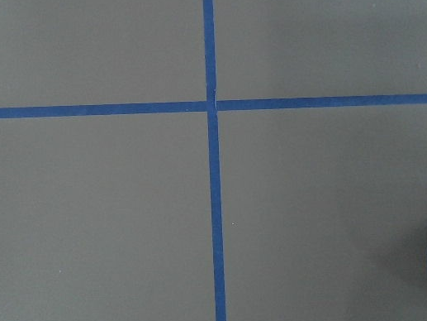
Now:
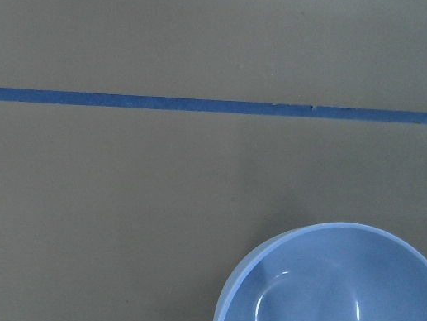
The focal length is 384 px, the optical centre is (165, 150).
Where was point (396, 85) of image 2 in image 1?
out of view
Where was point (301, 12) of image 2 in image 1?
out of view
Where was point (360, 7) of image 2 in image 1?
out of view
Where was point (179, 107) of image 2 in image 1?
[374, 103]
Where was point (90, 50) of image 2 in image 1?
[302, 63]
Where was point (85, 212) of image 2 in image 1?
[311, 188]
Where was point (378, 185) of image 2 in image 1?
out of view
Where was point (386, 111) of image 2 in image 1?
out of view
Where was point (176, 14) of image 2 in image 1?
[365, 28]
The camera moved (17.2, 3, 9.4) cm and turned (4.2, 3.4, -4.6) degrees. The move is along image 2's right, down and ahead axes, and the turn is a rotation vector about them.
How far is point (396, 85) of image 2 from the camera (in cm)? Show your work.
Same point in image 1: out of view, so can't triangulate
Estimated depth ≈ 30.9 cm
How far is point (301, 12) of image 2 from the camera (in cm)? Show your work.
Same point in image 1: out of view, so can't triangulate
Estimated depth ≈ 30.8 cm
